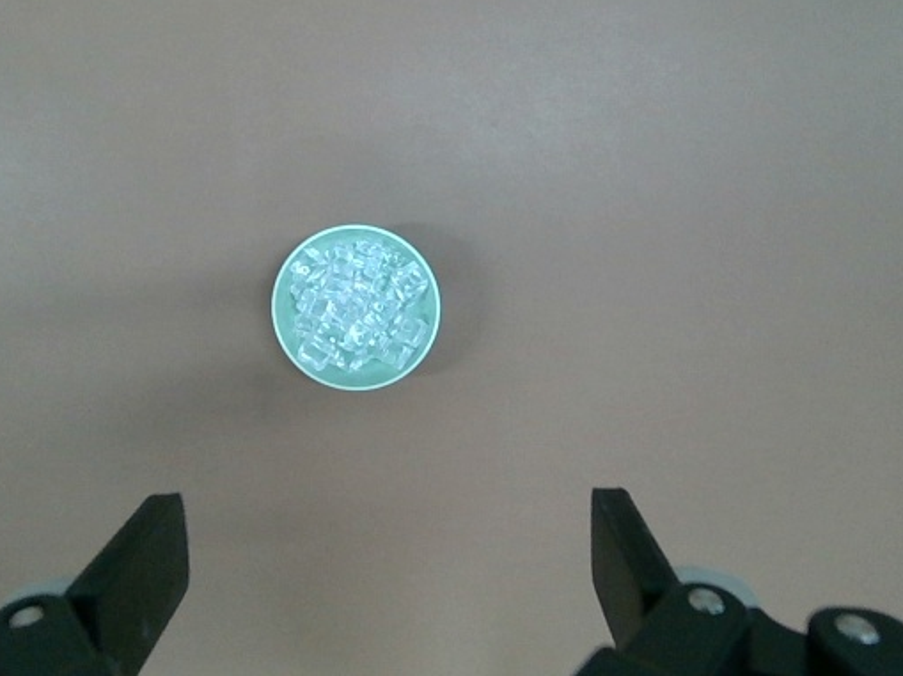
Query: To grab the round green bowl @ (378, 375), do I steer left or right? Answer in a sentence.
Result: The side of the gripper that the round green bowl @ (378, 375) is on is the left.
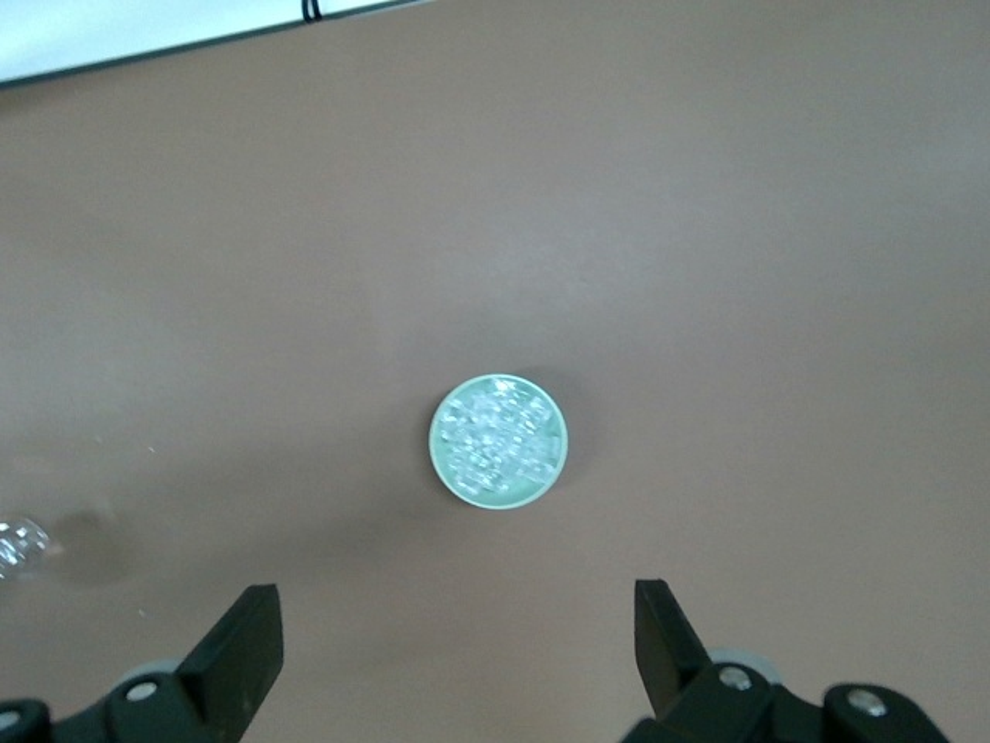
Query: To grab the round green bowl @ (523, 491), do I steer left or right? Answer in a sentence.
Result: The side of the gripper that the round green bowl @ (523, 491) is on is the right.
